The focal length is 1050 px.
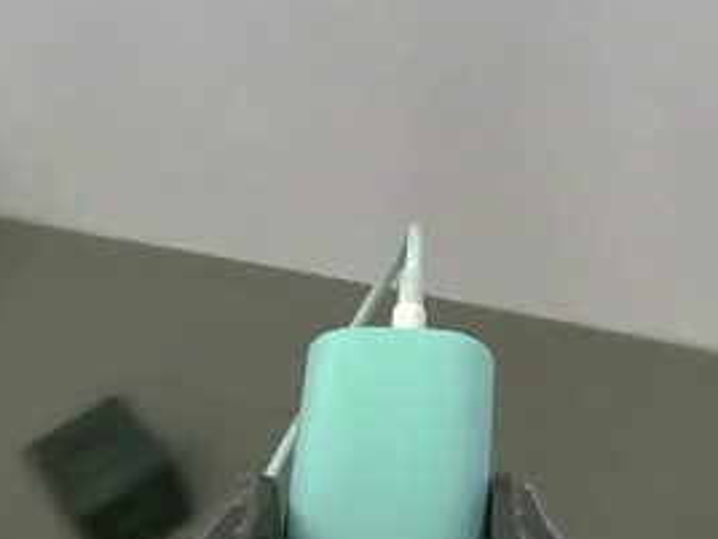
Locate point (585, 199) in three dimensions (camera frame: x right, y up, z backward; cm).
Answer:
(12.8, 3.9, -59.1)

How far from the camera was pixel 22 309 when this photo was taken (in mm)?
699

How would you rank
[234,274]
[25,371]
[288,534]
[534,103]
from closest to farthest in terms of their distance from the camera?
[288,534], [534,103], [25,371], [234,274]

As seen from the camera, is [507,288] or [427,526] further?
[507,288]

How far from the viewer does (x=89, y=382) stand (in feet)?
2.14

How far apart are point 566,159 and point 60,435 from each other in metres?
0.31

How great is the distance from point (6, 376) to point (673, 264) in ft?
1.35

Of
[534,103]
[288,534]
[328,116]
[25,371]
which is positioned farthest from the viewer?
[25,371]

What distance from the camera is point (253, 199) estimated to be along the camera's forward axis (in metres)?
0.68

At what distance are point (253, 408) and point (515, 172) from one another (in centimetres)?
20.8

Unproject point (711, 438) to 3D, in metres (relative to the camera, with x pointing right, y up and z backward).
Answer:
(0.204, -0.097, -0.591)

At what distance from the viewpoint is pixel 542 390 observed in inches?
24.50

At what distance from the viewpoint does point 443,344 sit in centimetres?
14.3

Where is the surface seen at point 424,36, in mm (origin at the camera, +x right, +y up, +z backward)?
(34, 118, -545)

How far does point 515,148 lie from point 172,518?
276 mm

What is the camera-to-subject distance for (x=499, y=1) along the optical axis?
516mm

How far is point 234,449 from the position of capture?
0.61m

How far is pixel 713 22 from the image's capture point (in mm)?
487

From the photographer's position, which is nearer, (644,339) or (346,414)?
(346,414)

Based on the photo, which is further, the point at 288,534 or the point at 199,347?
the point at 199,347

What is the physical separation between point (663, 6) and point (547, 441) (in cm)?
24.8

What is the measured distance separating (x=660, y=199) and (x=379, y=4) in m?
0.18

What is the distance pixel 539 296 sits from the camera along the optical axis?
0.66 metres
